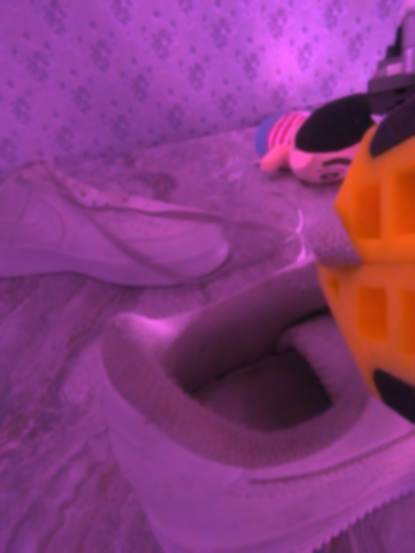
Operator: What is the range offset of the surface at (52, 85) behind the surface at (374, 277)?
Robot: Approx. 0.572 m
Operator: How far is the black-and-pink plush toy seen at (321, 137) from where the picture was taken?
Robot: Approx. 0.376 m
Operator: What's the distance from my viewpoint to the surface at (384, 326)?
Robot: Approx. 0.069 m
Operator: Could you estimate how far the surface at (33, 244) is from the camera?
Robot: Approx. 0.317 m
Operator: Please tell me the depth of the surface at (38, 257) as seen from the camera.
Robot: Approx. 0.332 m
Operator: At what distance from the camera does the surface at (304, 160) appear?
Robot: Approx. 0.380 m
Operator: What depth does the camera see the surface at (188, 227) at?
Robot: Approx. 0.286 m
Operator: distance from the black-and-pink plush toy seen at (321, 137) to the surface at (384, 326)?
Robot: Approx. 0.359 m
